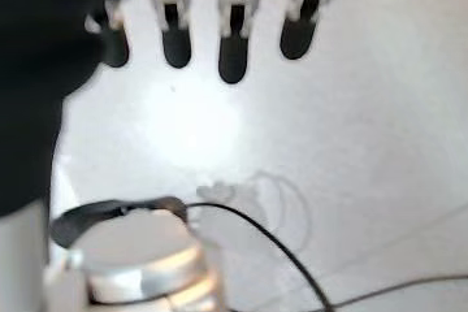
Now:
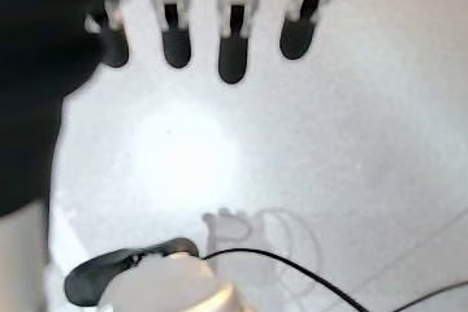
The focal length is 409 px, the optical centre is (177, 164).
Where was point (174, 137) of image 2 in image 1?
[179, 96]
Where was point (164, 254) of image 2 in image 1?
[150, 209]
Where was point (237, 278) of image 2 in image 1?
[222, 243]
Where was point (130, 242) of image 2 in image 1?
[121, 194]
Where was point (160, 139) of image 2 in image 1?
[164, 96]
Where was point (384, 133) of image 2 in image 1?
[392, 119]
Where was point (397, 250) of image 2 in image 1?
[383, 237]
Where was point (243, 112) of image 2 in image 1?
[252, 79]
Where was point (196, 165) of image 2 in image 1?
[197, 127]
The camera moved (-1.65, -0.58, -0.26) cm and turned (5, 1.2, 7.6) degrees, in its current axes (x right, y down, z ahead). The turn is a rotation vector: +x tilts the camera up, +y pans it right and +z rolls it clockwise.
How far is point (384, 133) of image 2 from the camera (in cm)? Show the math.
Same point in image 1: (392, 119)
Lens distortion: small
Corrected for the turn = (392, 119) rotated by (-5, -1.2, -7.6) degrees = (374, 128)
Shift in x = 374 − 384 = -10 px
Pixels from centre = 374 − 177 = 197 px
Depth = (focal length × move right − pixels from centre × move ahead) ÷ shift = (409 × (-1.65) − 197 × (-0.26)) ÷ (-10) = (-674.85 − (-51.22)) ÷ (-10) = -623.63 ÷ (-10) = 62.4 cm
